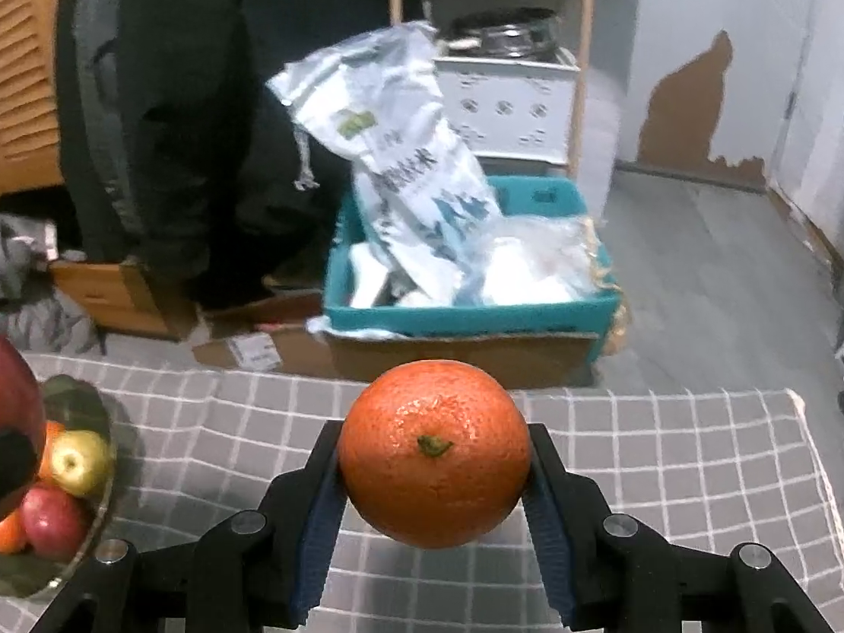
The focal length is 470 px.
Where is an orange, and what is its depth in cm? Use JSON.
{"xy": [435, 443], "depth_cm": 8.9}
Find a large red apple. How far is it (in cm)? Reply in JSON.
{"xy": [55, 518], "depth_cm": 27.0}
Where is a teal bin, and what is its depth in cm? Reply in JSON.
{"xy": [523, 195], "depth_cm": 71.4}
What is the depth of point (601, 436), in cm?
38.0
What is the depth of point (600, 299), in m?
0.529
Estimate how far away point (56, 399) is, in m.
0.400
